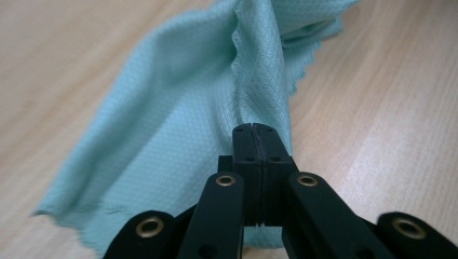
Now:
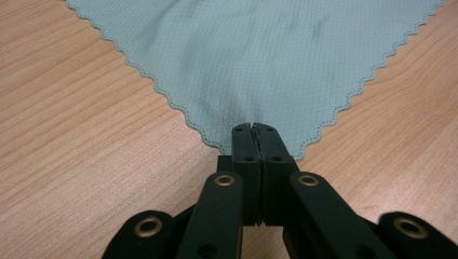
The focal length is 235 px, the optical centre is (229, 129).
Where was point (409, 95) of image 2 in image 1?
[314, 140]
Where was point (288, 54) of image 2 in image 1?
[188, 124]
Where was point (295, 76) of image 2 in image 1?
[198, 150]
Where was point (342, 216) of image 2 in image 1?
on the gripper
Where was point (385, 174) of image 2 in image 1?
hidden
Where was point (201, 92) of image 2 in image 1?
[102, 200]
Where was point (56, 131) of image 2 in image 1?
out of view
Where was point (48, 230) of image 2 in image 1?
out of view
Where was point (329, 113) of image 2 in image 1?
hidden
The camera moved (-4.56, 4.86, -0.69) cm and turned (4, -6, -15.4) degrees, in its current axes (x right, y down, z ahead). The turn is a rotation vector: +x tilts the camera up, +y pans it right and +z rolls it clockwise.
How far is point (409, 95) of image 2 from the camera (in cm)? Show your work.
Same point in image 1: (314, 140)
Lens distortion: small
Corrected for the turn = (314, 140) rotated by (-4, 6, 15.4) degrees = (335, 184)
Parallax in y = 184 - 95 = 89 px
Pixels from centre = 184 - 129 = 55 px
Depth = (focal length · move down - pixels from centre · move ahead) / parallax = (235 · 4.86 - 55 · (-0.69)) / 89 = (1142.1 - (-37.95)) / 89 = 1180.05 / 89 = 13.3 cm
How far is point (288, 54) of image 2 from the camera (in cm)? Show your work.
Same point in image 1: (188, 124)
Lens distortion: small
Corrected for the turn = (188, 124) rotated by (-4, 6, 15.4) degrees = (213, 133)
Parallax in y = 133 - 54 = 79 px
Pixels from centre = 133 - 129 = 4 px
Depth = (focal length · move down - pixels from centre · move ahead) / parallax = (235 · 4.86 - 4 · (-0.69)) / 79 = (1142.1 - (-2.76)) / 79 = 1144.86 / 79 = 14.5 cm
